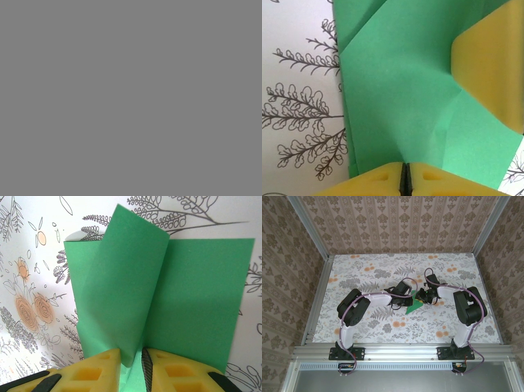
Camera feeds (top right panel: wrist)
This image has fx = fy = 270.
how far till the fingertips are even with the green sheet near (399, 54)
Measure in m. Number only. 0.020
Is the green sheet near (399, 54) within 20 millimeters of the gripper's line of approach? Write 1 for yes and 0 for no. 0
